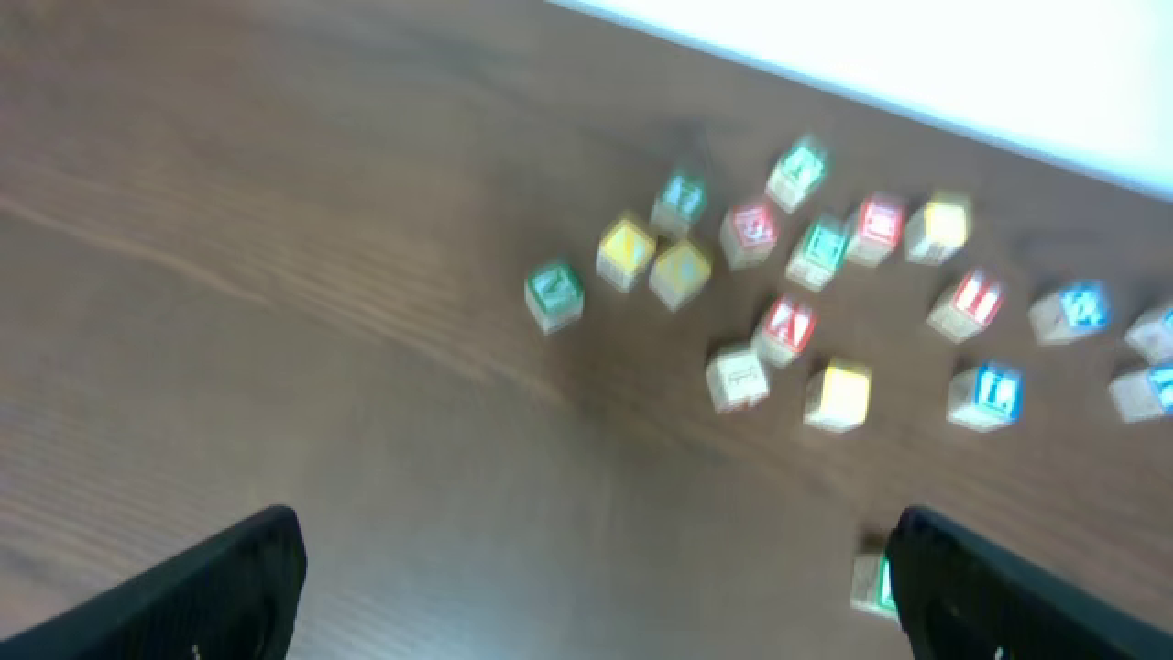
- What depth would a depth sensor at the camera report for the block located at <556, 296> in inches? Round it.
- The depth is 16 inches.
